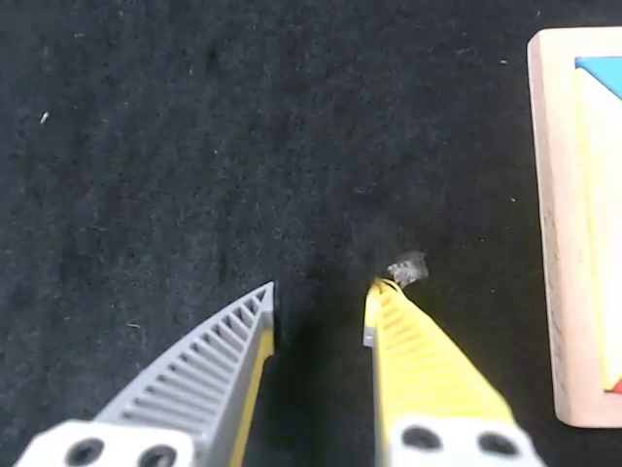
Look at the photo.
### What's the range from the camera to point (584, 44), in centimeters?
around 13.9cm

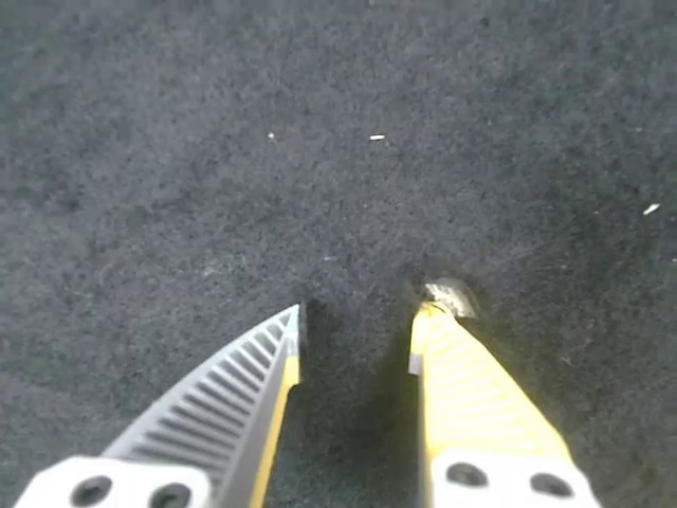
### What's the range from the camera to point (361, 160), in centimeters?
around 11.2cm

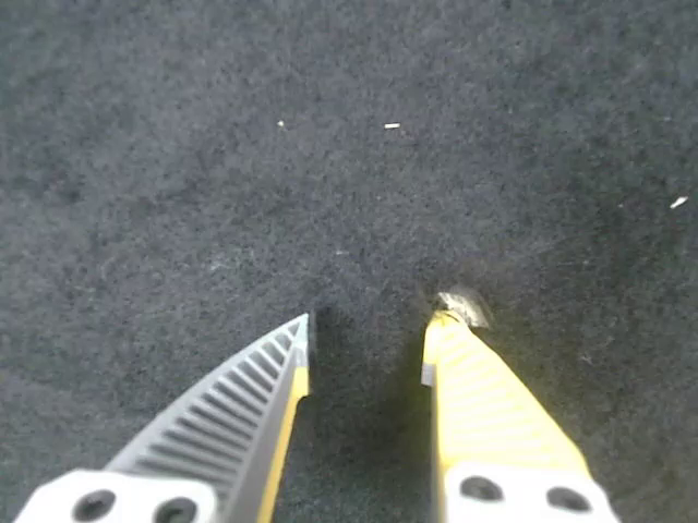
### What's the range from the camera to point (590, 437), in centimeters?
around 12.9cm

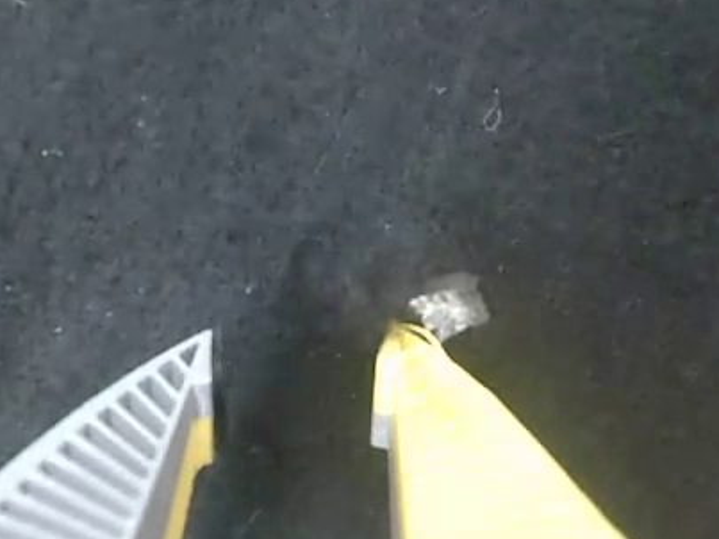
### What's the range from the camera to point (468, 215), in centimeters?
around 14.6cm

